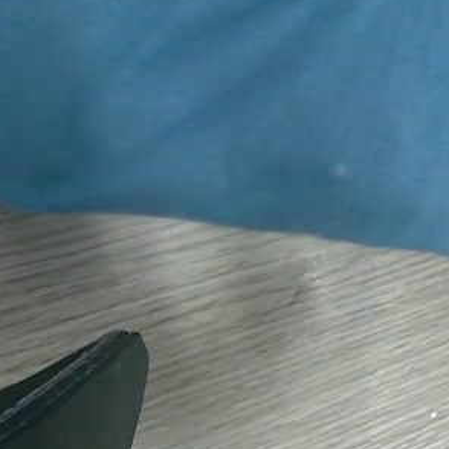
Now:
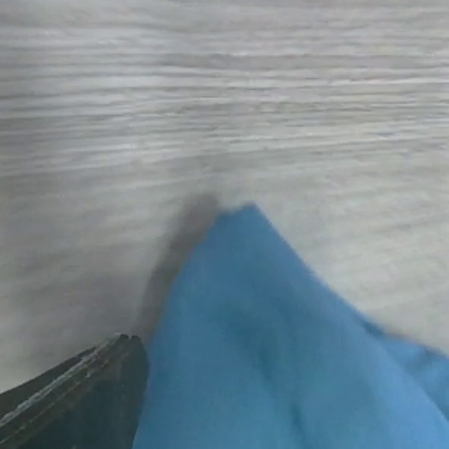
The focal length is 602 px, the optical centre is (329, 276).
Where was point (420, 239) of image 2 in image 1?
out of view
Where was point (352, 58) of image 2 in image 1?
out of view
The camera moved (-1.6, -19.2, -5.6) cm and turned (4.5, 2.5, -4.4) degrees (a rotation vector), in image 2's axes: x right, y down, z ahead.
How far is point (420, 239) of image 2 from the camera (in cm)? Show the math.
In image 1: out of view, so can't triangulate
Depth by eye: about 24.3 cm
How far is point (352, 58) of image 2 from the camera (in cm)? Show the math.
In image 1: out of view, so can't triangulate
Depth by eye: about 22.1 cm
